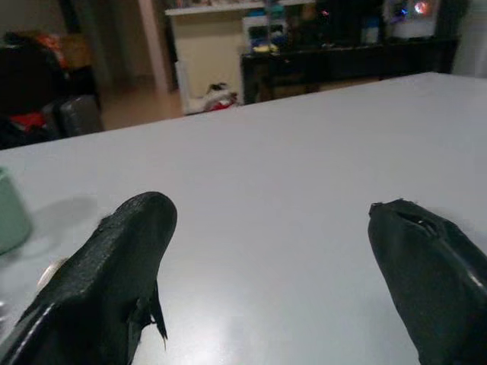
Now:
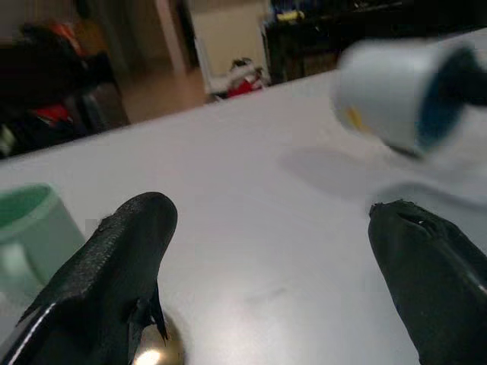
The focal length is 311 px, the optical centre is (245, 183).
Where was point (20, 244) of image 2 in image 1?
out of view
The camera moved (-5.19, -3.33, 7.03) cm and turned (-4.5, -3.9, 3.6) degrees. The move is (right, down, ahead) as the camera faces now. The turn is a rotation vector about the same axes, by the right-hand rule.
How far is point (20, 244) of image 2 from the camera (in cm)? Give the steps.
In image 1: out of view, so can't triangulate
Estimated depth ~ 22.0 cm
